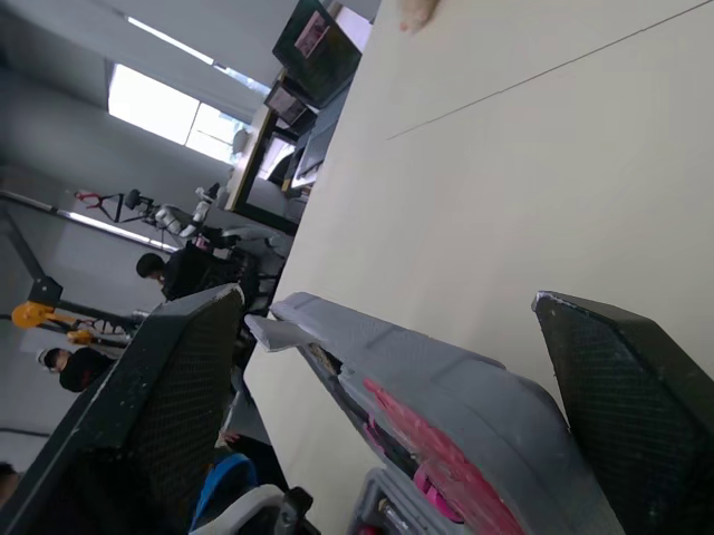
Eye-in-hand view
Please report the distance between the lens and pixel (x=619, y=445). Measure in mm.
About 68 millimetres.
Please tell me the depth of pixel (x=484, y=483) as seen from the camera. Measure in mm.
About 73 millimetres.
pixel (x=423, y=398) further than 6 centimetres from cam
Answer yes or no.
Yes.
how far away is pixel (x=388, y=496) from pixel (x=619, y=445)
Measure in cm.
About 23.2 centimetres.
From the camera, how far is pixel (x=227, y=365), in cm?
About 9.0 centimetres.
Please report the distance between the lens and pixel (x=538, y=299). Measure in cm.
About 9.4 centimetres.
